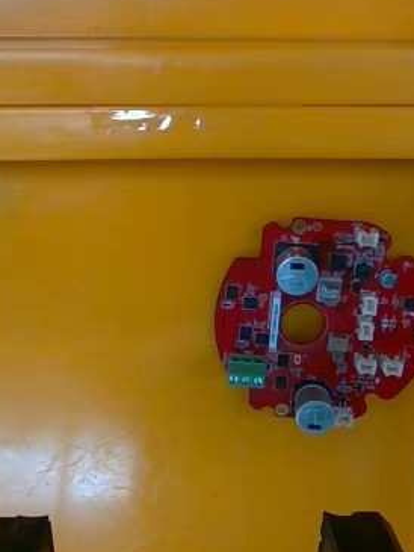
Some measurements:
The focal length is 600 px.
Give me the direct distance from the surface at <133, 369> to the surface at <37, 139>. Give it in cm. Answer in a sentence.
As the crow flies, the surface at <133, 369> to the surface at <37, 139> is 12.8 centimetres.
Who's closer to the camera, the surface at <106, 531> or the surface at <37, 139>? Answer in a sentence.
Of the surface at <106, 531> and the surface at <37, 139>, nearest the camera position is the surface at <37, 139>.
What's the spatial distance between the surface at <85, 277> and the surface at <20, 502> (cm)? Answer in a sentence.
A straight line from the surface at <85, 277> to the surface at <20, 502> would be 12.0 centimetres long.
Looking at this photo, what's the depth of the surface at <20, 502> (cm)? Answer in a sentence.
The distance from the camera to the surface at <20, 502> is 28.5 centimetres.
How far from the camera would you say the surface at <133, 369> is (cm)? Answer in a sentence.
As far as I can tell, the surface at <133, 369> is 26.6 centimetres from the camera.
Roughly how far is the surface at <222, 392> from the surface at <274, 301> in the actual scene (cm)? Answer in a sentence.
The distance separating the surface at <222, 392> and the surface at <274, 301> is roughly 5.1 centimetres.
